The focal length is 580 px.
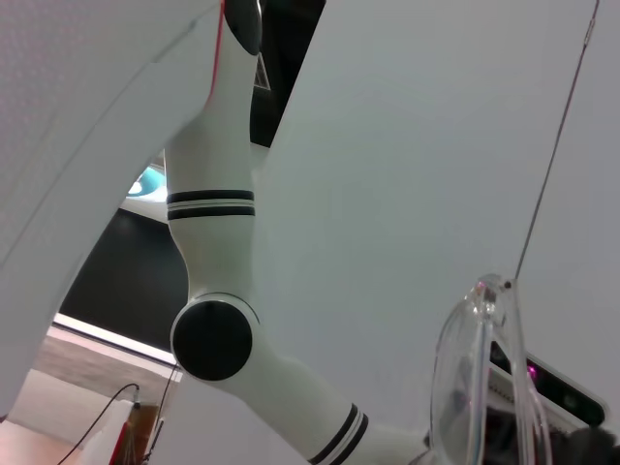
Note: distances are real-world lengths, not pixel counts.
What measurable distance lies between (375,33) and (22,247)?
28.37 inches

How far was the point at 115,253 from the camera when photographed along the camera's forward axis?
402.8 cm

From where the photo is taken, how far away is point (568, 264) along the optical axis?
0.759 meters

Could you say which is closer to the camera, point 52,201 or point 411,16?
point 52,201

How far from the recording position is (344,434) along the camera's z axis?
420mm

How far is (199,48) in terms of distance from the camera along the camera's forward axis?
1.131 ft

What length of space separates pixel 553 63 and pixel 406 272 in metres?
0.367

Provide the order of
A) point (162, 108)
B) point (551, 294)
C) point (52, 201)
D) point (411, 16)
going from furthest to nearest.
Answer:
1. point (411, 16)
2. point (551, 294)
3. point (162, 108)
4. point (52, 201)

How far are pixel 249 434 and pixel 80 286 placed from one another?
3.582 m

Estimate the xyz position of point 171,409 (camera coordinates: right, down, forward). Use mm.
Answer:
(-193, 235, 791)

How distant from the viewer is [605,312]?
0.739m

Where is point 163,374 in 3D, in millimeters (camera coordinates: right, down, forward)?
(-1069, 980, 4120)

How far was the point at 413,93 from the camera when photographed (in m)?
0.838

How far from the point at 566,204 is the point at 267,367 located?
1.750 ft

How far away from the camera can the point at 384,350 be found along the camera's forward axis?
0.761 m

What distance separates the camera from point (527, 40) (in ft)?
2.779

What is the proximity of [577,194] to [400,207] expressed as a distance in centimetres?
23.1

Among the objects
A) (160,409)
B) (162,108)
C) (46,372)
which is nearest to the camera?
(162,108)

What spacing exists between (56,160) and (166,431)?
0.615 m

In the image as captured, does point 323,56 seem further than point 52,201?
Yes

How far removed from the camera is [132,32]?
0.271 m

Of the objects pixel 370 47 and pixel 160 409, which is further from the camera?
pixel 160 409

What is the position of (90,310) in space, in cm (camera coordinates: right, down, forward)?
(-152.1, 51.4, 398.3)
